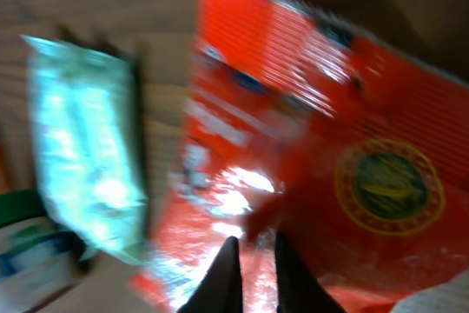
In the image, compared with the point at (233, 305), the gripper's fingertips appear higher.
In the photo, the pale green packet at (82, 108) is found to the left of the gripper.
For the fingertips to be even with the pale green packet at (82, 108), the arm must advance 7.0 cm.
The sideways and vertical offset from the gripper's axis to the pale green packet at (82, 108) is 8.8 cm to the left and 3.3 cm up.
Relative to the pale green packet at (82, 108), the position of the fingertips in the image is lower.
